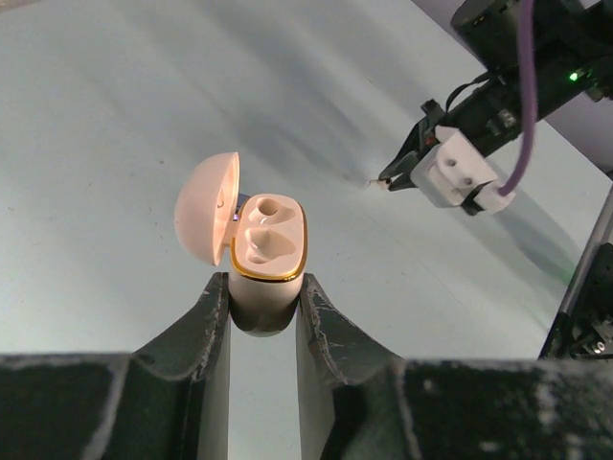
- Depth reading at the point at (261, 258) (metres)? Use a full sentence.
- From the lens, the point at (261, 258) is about 0.118 meters away.
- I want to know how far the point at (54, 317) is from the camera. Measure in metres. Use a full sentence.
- By my estimate, the point at (54, 317) is 0.324 meters from the camera.
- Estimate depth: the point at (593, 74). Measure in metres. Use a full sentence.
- In camera coordinates, the point at (593, 74) has a depth of 0.335 meters.
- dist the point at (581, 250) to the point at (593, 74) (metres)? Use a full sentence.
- The direct distance between the point at (581, 250) and the point at (593, 74) works out to 0.367 meters.
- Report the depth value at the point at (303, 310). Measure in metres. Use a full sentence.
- Relative to the camera, the point at (303, 310) sits at a depth of 0.108 meters.
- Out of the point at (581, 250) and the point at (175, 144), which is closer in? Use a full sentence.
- Depth-wise, of the point at (581, 250) and the point at (175, 144), the nearer is the point at (175, 144).
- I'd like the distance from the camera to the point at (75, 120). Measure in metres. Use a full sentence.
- Seen from the camera, the point at (75, 120) lies at a depth of 0.406 meters.
